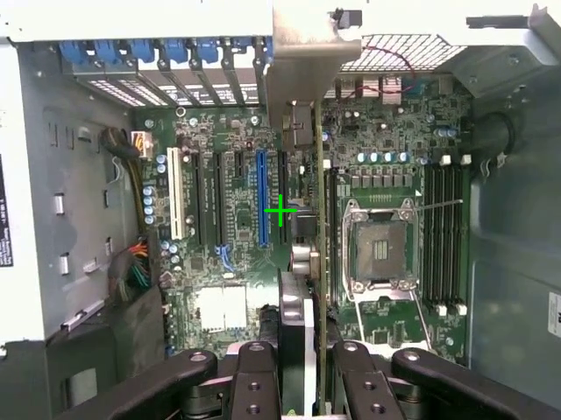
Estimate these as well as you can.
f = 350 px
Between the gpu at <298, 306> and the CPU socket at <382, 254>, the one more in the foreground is the gpu.
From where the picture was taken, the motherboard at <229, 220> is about 33.6 cm away.
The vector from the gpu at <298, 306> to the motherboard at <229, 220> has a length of 22.3 cm.
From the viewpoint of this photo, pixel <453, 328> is 35.3 cm away.
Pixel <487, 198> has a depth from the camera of 31.7 cm.
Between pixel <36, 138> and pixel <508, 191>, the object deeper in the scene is pixel <508, 191>.
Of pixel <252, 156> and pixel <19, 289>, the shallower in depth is pixel <19, 289>.
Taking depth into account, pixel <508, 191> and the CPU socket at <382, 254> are 12.2 cm apart.
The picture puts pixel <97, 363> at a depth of 21.9 cm.
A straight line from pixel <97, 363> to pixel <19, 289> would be 6.7 cm long.
